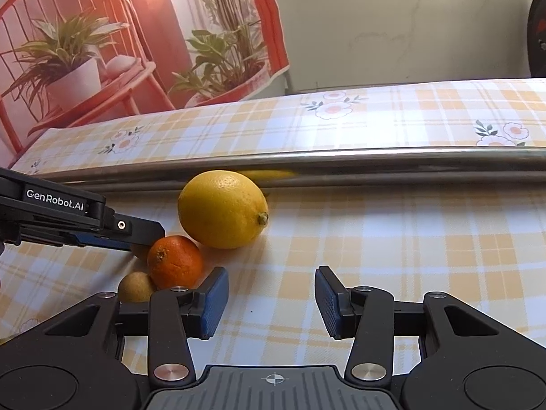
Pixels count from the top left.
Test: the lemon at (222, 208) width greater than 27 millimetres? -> Yep
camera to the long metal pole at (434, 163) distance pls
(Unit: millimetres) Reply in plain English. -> Maybe 217 millimetres.
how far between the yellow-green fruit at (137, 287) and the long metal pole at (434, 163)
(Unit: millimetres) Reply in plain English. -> approx 221 millimetres
